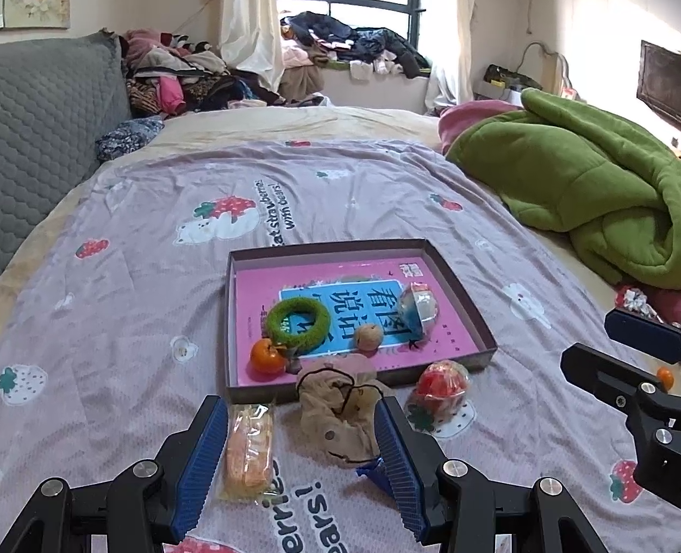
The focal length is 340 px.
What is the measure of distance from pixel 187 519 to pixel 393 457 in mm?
62

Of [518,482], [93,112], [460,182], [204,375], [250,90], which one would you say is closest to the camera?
[518,482]

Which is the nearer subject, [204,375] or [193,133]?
[204,375]

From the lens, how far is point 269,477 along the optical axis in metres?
0.235

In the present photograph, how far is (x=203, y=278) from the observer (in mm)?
443

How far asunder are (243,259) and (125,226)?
28.8cm

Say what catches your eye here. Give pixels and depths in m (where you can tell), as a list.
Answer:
- orange snack packet [247,450]: 0.247 m
- green blanket [598,200]
- small brown ball [368,337]: 0.355 m
- wrapped round snack [419,307]: 0.371 m
- beige cloth pouch [339,412]: 0.290 m
- shallow box [464,297]: 0.424 m

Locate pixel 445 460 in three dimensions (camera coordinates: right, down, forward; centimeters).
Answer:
(3.1, 5.0, 8.0)

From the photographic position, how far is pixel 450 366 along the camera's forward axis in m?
0.299

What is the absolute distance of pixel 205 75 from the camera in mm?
1563

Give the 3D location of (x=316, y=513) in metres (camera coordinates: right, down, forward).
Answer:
(-0.015, 0.193, 0.226)

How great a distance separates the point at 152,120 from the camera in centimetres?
118.1

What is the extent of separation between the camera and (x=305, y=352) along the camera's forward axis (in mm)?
362

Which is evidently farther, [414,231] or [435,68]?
[435,68]

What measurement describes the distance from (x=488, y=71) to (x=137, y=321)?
344.6cm

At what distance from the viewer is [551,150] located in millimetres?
619

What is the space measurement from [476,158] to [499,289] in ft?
1.558

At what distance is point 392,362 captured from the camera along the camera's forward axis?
1.186 feet
